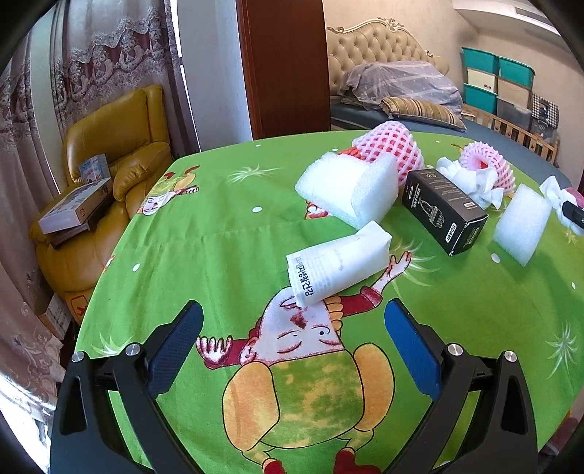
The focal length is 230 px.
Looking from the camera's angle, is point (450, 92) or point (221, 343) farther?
point (450, 92)

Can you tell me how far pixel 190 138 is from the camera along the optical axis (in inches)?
54.61

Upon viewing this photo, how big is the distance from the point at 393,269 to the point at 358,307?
4.6 centimetres

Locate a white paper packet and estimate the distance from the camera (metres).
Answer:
(336, 264), 0.140 metres

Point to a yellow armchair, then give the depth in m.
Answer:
(116, 145), 0.982 m

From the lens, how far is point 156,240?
0.721ft

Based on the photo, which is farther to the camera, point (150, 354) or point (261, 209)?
point (261, 209)

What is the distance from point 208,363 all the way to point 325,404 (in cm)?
7.6

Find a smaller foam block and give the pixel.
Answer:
(524,224)

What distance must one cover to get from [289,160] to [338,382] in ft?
1.03

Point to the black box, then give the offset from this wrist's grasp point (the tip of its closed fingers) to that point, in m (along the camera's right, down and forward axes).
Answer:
[443, 209], offset (0.129, -0.062, 0.032)

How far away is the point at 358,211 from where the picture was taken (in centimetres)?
15.5

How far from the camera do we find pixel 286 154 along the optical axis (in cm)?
36.1

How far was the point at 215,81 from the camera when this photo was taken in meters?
1.07

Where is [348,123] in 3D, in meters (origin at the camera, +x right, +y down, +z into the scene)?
(0.412, -0.896, 1.520)

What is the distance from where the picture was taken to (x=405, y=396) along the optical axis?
0.09 m

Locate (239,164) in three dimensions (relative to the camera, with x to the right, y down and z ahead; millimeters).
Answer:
(-89, -126, 348)

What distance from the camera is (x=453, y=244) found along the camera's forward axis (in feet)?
0.52

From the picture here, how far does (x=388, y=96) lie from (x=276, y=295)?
1789 millimetres

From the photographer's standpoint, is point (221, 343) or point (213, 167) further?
point (213, 167)

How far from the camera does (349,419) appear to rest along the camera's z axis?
9.1 centimetres
